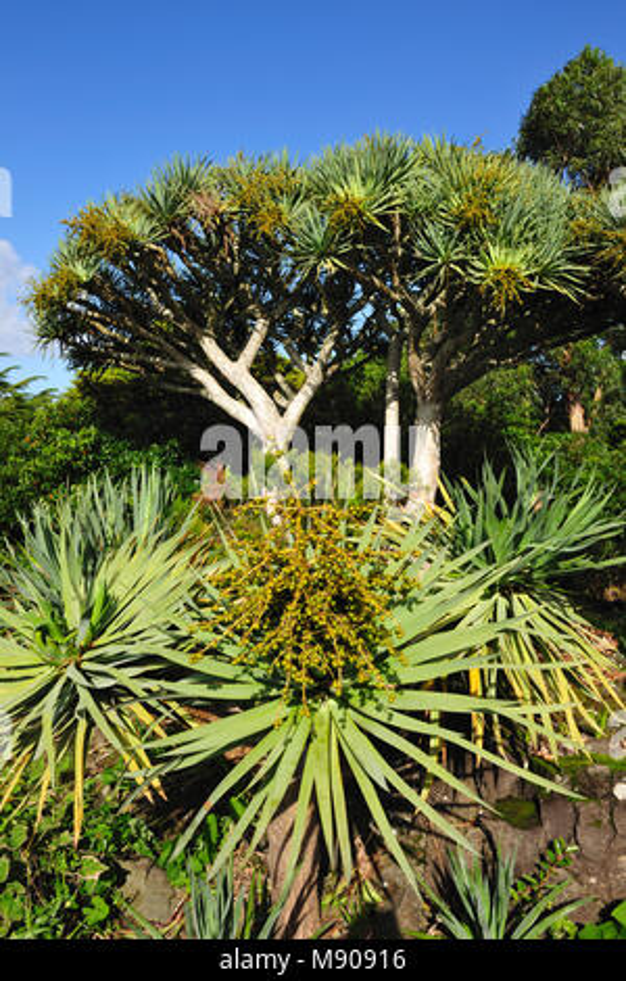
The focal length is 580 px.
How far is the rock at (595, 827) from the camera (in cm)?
318.3
